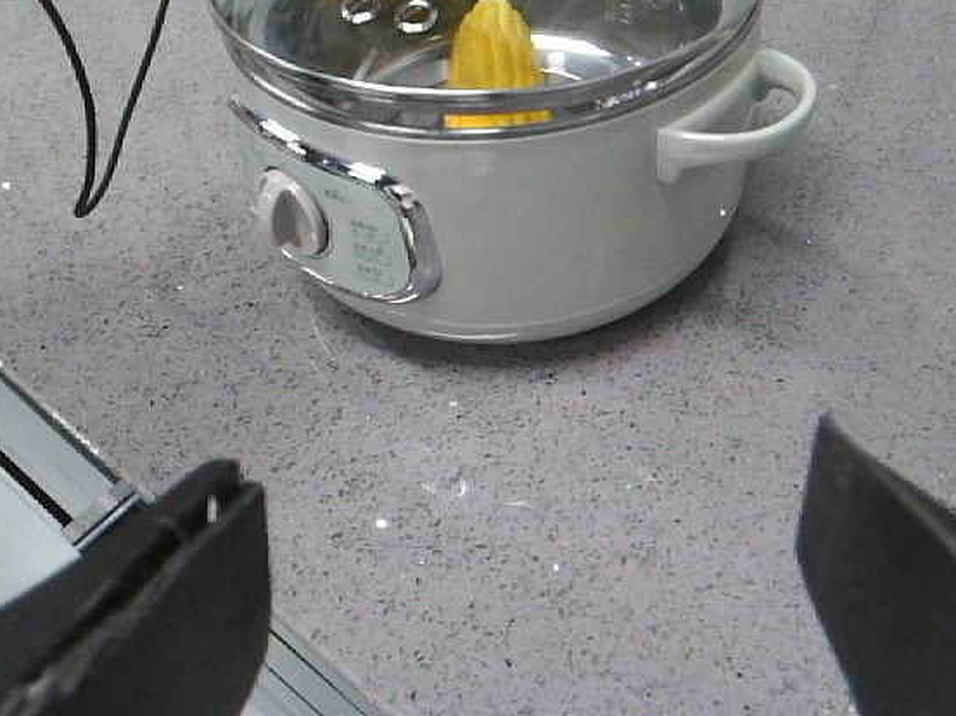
### Suppose the robot is aiming for the round knob but is positioned above the corn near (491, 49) by mistake. To fix this, should it move right or left?
left

### Using the usual image convention with the origin at the top-left corner, which has a greater row index: the corn or the round knob?
the round knob

### If a vertical crop line were drawn between the corn and the round knob, which side, left or right, should you keep to retain the corn?
right

